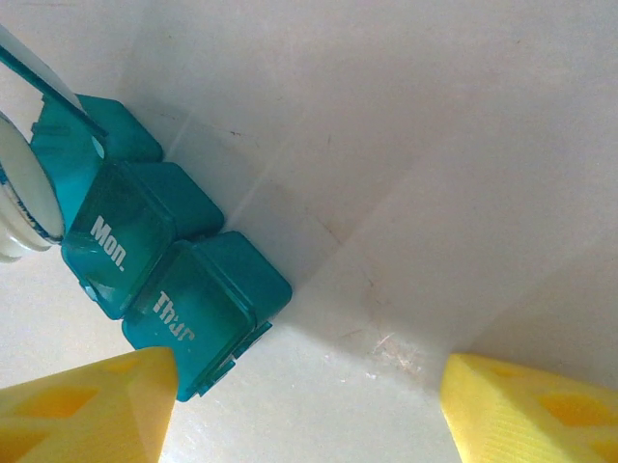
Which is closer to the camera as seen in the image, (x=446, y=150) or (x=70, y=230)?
(x=446, y=150)

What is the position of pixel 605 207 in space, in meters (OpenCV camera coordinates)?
(0.055, -0.004, 0.069)

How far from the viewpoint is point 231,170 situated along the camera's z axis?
102 mm

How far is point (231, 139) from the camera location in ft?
0.330

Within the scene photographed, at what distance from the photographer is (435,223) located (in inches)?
3.24

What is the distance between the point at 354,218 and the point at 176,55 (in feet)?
0.218

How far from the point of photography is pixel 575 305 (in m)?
0.074

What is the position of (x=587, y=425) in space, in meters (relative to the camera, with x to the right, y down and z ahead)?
(0.046, 0.032, 0.061)

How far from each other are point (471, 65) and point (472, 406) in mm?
70

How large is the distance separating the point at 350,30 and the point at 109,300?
90 mm

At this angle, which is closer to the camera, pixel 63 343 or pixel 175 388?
pixel 175 388

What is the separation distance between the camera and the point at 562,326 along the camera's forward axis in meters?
0.076

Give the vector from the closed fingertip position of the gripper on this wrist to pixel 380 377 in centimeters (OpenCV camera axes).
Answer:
(1.7, 0.3, 0.1)

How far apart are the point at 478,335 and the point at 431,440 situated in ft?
0.101

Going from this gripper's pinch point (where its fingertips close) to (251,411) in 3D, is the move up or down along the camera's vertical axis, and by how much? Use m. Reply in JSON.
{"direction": "down", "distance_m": 0.021}

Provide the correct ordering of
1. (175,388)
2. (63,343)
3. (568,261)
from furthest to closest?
(63,343) → (175,388) → (568,261)

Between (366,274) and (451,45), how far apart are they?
0.171ft

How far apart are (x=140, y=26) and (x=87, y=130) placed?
0.038 metres

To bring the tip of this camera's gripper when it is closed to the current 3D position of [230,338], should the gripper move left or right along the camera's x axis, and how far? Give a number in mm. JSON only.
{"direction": "left", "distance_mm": 19}

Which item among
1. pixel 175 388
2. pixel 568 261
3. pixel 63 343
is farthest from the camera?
pixel 63 343

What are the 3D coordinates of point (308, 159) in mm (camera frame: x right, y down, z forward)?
(0, -17, 92)

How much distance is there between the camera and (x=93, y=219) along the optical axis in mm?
98

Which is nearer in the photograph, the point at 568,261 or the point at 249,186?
the point at 568,261

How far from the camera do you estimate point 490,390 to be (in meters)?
0.073

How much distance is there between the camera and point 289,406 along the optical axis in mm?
109

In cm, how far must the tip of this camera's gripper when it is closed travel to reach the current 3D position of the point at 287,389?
1.9

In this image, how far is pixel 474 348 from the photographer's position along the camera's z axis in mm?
83
